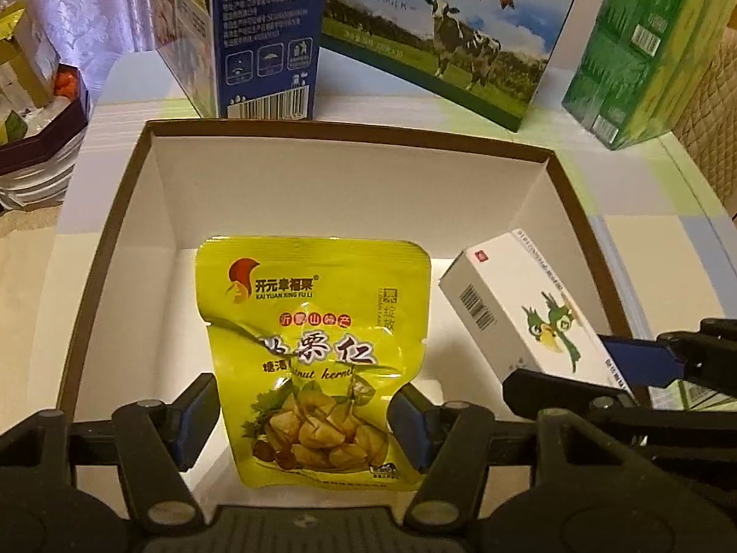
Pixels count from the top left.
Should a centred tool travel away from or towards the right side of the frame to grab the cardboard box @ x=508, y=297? towards
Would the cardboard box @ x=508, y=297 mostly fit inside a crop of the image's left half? no
